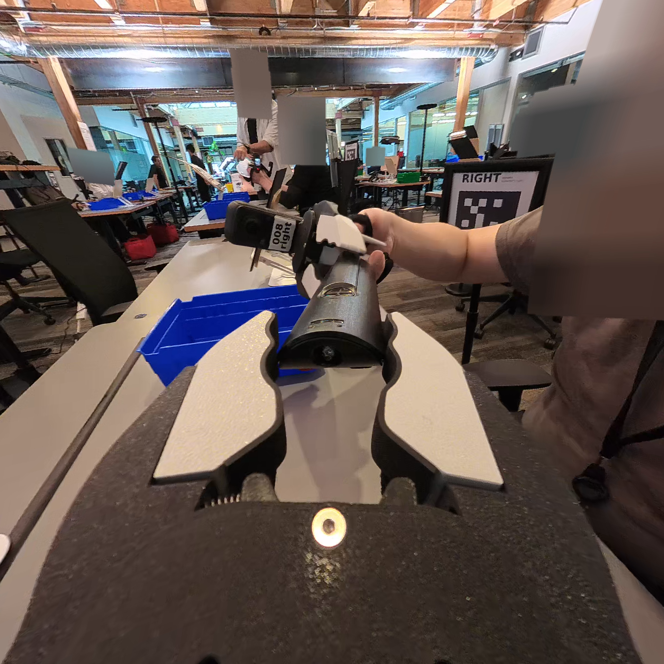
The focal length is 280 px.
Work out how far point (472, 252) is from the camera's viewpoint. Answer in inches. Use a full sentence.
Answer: Seen from the camera, point (472, 252) lies at a depth of 18in.
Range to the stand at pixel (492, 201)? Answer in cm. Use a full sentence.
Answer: The camera sees the stand at pixel (492, 201) at a depth of 73cm.
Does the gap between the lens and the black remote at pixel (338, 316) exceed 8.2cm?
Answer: Yes
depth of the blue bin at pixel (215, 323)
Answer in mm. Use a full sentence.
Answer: In this image, the depth of the blue bin at pixel (215, 323) is roughly 640mm.
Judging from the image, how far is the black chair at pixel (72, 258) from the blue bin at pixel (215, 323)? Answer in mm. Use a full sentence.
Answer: The estimated distance from the blue bin at pixel (215, 323) to the black chair at pixel (72, 258) is 960mm.
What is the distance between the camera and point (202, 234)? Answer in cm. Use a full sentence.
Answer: Looking through the camera, point (202, 234) is about 189cm away.
